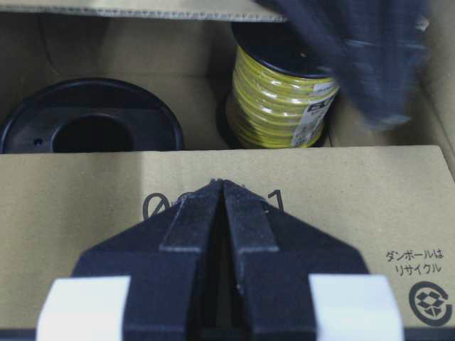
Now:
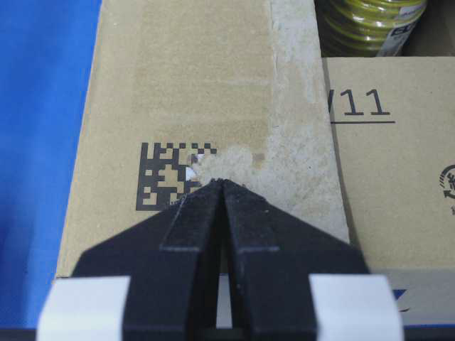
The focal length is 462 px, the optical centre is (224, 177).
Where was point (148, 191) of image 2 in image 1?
out of view
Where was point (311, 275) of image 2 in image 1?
on the gripper
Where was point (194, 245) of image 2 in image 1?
on the gripper
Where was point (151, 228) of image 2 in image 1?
on the gripper
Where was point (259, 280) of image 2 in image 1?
on the gripper
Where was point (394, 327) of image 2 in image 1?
on the gripper
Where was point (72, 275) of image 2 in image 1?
on the gripper
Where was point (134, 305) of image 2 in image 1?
on the gripper
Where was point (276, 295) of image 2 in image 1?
on the gripper
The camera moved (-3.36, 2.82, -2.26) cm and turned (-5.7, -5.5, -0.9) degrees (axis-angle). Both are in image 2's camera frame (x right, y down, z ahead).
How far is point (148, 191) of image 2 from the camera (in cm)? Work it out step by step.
In image 1: out of view, so can't triangulate
Depth ≈ 17.0 cm
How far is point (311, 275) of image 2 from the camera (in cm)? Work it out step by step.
In image 1: it moves with the camera, so can't triangulate
Depth ≈ 8.5 cm
